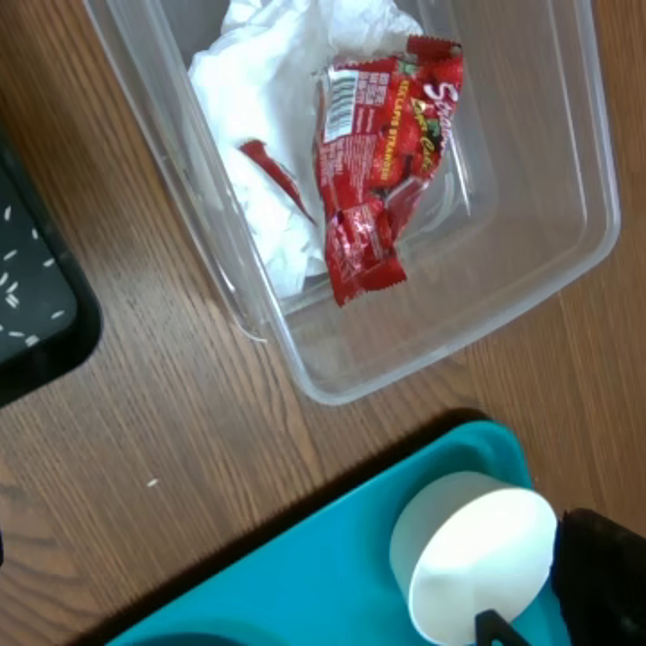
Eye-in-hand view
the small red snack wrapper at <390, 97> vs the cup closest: The small red snack wrapper.
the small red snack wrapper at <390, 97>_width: 6 centimeters.
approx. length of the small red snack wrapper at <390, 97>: 11 centimeters.
